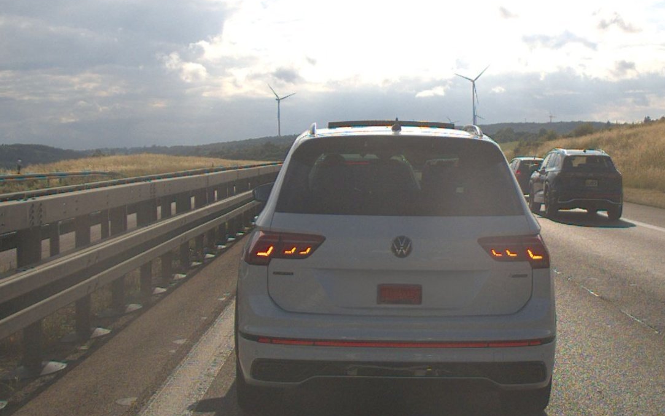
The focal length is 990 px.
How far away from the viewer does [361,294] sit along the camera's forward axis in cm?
507

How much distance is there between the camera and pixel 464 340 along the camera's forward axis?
5017 mm

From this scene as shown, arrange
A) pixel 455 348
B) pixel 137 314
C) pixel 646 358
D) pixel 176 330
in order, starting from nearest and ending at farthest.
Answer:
pixel 455 348, pixel 646 358, pixel 176 330, pixel 137 314

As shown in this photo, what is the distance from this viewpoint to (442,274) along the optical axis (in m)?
5.14

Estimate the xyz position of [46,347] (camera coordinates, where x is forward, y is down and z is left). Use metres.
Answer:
(8.46, 1.10, 2.38)

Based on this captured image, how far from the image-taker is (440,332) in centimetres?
521

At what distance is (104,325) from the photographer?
9.74m

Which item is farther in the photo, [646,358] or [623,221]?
[623,221]

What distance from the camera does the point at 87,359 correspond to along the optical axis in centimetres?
785

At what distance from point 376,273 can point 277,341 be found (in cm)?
60

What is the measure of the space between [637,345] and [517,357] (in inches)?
128

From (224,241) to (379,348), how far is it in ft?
43.3

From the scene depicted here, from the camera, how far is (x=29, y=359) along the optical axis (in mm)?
8134

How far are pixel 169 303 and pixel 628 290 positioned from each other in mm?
5072

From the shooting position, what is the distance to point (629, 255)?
14950 millimetres

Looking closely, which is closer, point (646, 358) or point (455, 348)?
point (455, 348)

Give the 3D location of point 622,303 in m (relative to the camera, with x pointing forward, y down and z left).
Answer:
(10.17, 0.94, -2.98)

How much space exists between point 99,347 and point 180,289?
11.2 feet

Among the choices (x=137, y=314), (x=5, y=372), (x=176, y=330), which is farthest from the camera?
(x=137, y=314)

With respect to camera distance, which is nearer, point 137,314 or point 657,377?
point 657,377

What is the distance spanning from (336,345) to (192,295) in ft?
19.7

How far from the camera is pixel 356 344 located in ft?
16.4

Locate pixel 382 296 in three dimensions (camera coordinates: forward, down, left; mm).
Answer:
(5197, 438, -261)
